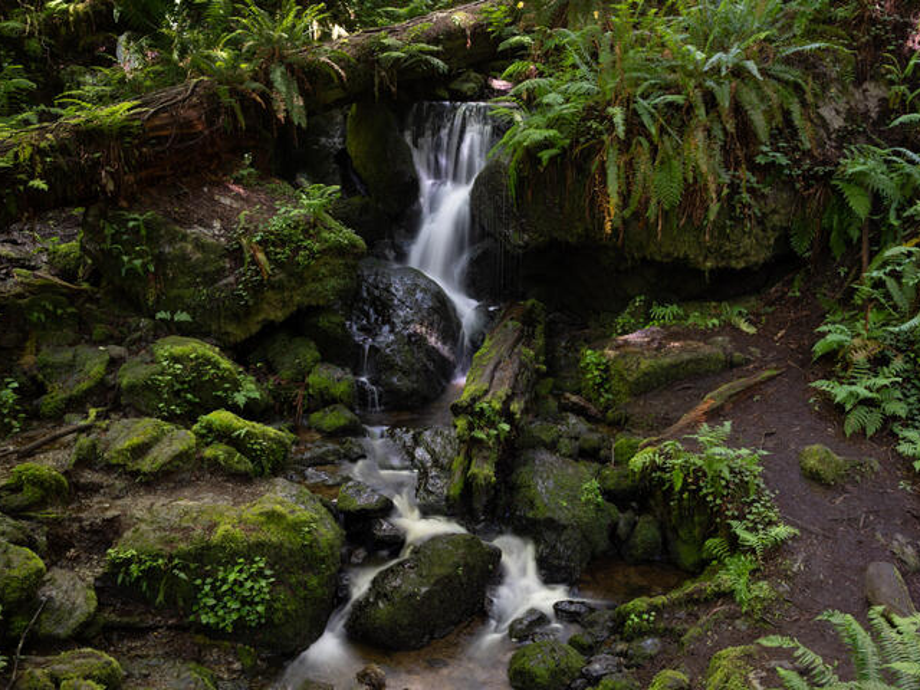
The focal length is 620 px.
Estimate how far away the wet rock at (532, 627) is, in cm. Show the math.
Edge pixels: (509, 638), (546, 613)
Real size ≈ 35.8 cm
Apparent size = sqrt((546 - 509)^2 + (638 - 613)^2) = 45 px
Depth = focal length * real size / apparent size = 620 * 35.8 / 45 = 493.2 cm
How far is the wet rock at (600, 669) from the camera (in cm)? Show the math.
Edge pixels: (582, 673), (621, 659)
Real size ≈ 29.3 cm
Apparent size = sqrt((621 - 582)^2 + (673 - 659)^2) = 41 px
Depth = focal length * real size / apparent size = 620 * 29.3 / 41 = 443.1 cm
